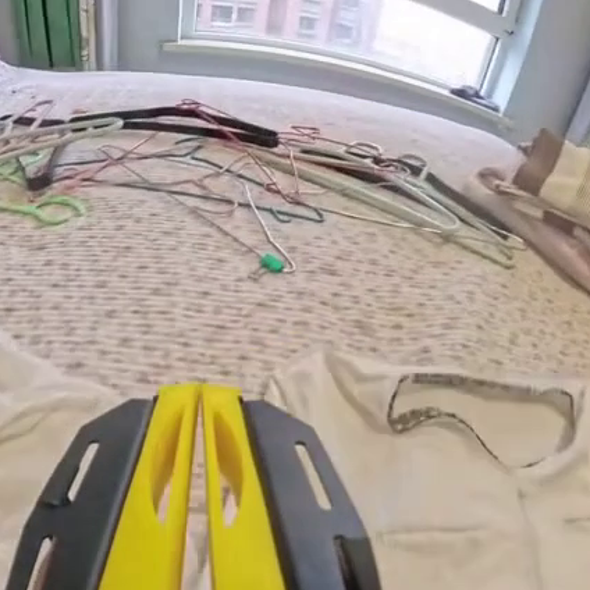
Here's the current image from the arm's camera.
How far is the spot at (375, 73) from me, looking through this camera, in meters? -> 2.166
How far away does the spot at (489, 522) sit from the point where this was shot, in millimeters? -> 342
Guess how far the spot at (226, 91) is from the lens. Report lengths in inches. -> 47.7
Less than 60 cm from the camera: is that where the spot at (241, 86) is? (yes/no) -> no
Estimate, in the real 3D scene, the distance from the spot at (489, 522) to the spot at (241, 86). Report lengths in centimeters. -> 139.5
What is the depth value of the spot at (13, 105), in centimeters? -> 88.5
